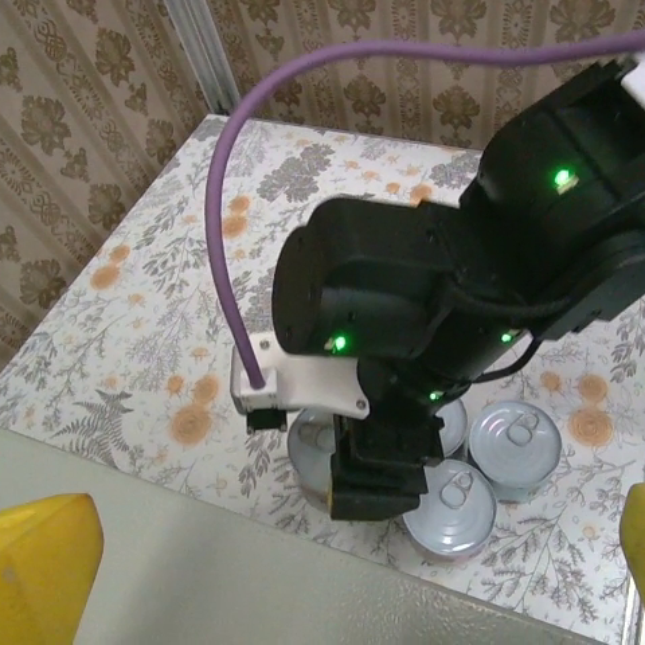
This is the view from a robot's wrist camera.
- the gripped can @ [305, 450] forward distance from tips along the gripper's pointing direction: 9 inches
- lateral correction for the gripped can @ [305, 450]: left
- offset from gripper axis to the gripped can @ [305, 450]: left by 1 inch, down by 7 inches
